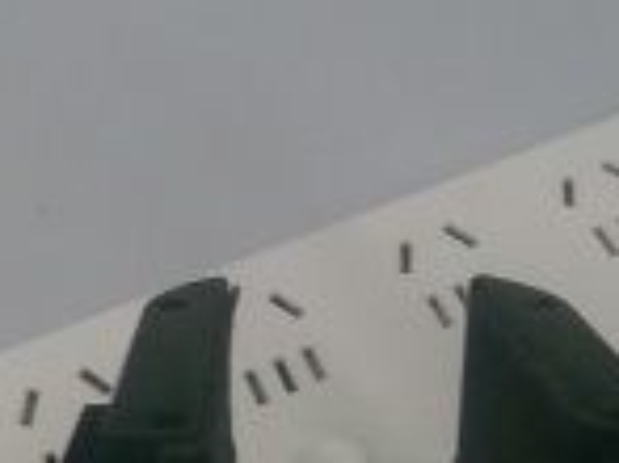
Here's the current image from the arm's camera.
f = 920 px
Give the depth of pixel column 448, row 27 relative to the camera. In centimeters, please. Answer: 28 centimeters
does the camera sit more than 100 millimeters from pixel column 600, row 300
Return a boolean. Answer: true
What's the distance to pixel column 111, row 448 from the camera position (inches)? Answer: 3 inches
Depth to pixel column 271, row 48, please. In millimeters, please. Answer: 269 millimeters
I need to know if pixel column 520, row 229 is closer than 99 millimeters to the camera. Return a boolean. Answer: false
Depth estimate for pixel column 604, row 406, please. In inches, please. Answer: 3 inches
